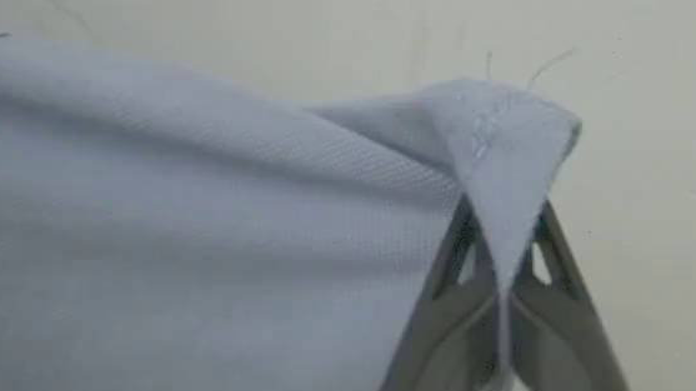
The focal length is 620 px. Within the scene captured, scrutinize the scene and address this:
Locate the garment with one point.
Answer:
(89,242)

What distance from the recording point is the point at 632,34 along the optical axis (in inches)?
9.59

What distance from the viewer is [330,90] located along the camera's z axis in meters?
0.279

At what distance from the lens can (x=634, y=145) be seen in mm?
250

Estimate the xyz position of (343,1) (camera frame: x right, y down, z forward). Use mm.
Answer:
(-3, -85, 275)

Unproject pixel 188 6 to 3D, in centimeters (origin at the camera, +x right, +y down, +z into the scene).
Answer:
(-6.9, -8.3, 28.8)

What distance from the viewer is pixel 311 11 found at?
0.911ft

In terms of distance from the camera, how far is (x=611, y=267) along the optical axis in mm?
281

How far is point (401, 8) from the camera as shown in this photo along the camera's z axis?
0.879ft

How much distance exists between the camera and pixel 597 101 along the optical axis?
0.814 feet

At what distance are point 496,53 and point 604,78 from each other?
48 millimetres

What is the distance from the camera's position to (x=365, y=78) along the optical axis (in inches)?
10.78
